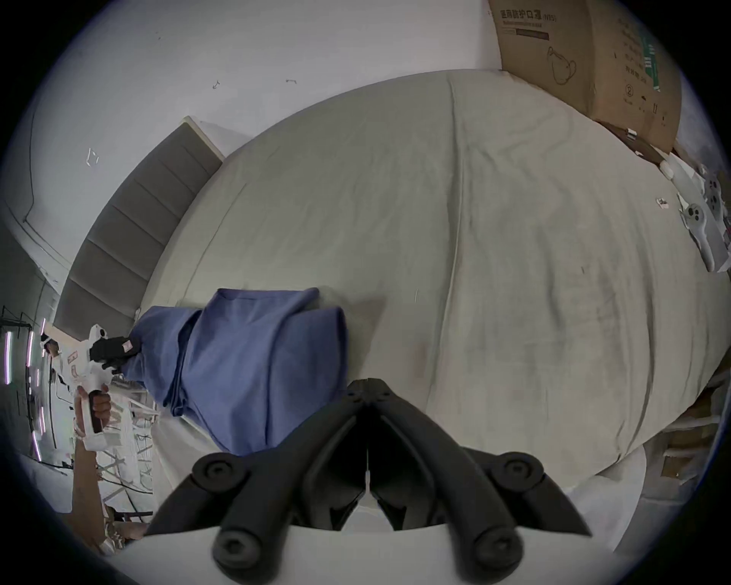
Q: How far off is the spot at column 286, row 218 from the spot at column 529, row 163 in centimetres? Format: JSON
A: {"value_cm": 35.6}
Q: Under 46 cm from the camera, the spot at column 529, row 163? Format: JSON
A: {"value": true}
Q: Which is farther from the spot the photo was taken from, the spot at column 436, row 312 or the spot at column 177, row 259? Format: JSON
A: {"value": "spot at column 177, row 259"}
